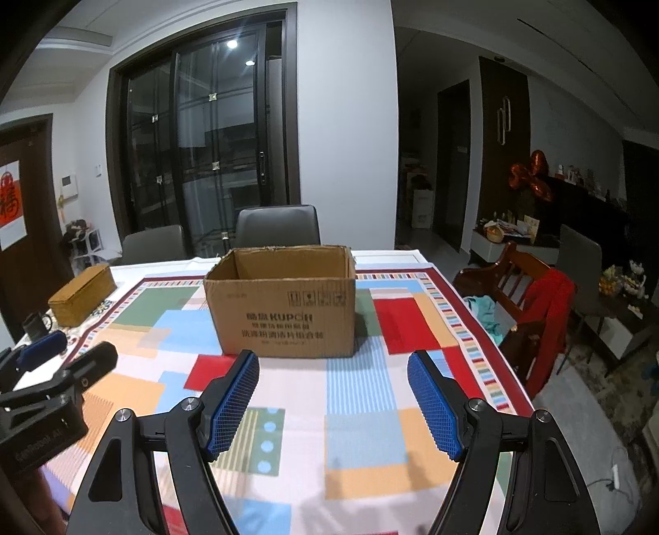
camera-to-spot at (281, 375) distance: 39 centimeters
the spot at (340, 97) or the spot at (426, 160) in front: The spot at (340, 97)
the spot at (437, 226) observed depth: 337 centimeters
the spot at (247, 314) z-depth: 37 centimeters
